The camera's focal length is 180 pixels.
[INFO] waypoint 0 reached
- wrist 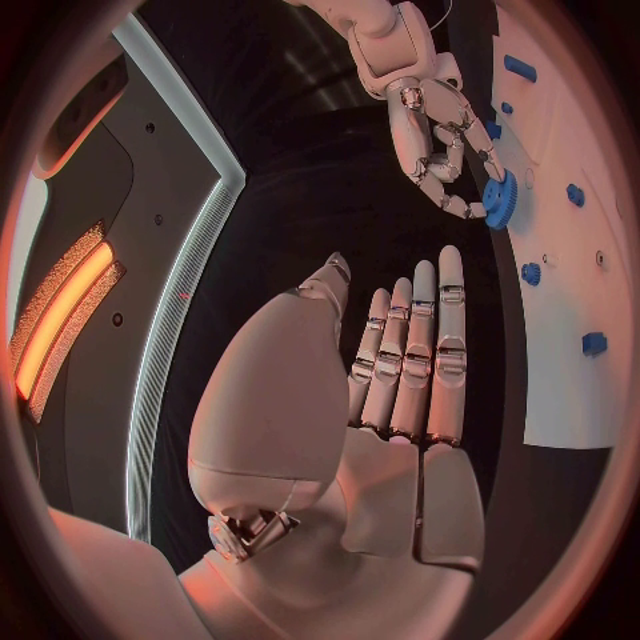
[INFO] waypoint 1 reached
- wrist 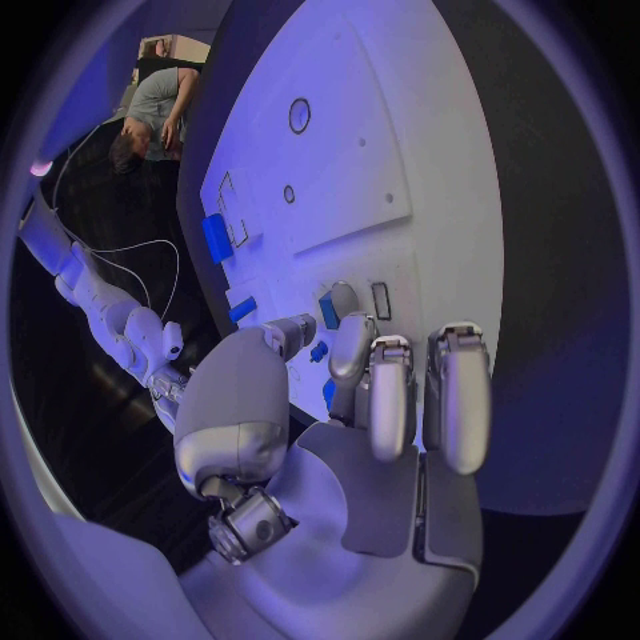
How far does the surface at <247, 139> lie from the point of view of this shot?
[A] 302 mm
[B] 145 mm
[B]
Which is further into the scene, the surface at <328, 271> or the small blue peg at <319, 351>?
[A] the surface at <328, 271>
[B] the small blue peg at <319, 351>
[B]
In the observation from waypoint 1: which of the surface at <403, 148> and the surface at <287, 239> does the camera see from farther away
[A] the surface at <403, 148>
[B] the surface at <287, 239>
[B]
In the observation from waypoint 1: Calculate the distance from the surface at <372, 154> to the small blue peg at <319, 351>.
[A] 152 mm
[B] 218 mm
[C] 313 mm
[A]
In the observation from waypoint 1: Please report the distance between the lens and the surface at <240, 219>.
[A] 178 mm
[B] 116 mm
[A]
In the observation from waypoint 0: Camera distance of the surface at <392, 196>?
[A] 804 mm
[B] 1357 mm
[A]
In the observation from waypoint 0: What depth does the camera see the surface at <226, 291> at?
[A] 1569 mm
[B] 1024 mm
[B]
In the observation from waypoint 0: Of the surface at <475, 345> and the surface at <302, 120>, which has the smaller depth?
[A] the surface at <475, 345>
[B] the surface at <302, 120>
[A]
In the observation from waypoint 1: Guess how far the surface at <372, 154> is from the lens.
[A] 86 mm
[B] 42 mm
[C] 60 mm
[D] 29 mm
[A]
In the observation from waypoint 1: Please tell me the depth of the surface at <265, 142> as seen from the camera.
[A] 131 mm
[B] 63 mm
[A]
